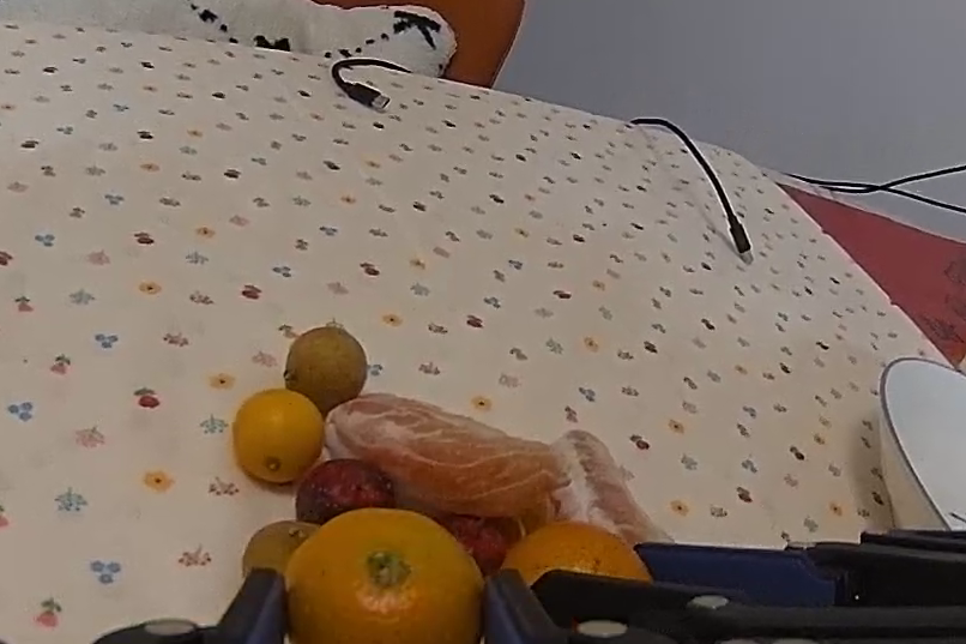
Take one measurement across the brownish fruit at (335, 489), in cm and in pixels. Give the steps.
Real span ≈ 2.5 cm
Endpoints: (295, 499), (387, 477)
Apparent span = √((387 − 295)² + (499 − 477)²) = 95 px
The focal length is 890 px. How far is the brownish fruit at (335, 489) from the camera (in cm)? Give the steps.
Distance = focal length × real span / apparent span = 890 × 2.5 / 95 = 23.4 cm
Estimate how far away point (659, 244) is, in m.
0.47
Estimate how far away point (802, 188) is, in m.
0.73
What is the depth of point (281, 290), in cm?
32.1
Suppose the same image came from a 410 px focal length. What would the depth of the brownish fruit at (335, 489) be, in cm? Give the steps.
Distance = focal length × real span / apparent span = 410 × 2.5 / 95 = 10.8 cm
